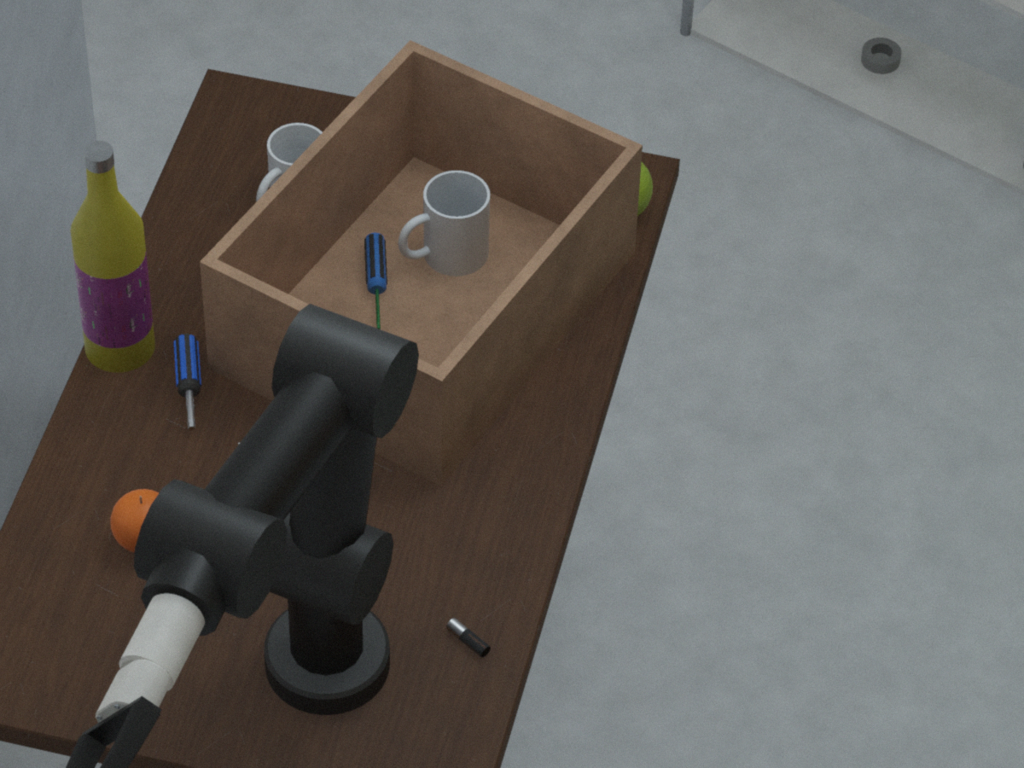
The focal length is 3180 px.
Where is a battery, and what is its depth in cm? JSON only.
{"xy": [468, 637], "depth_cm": 319.8}
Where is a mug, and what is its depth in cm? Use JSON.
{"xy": [452, 224], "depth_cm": 346.9}
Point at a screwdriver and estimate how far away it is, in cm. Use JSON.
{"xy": [188, 372], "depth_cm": 340.3}
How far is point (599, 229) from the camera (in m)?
3.430
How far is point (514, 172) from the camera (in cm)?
356.7
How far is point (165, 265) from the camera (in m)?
3.537
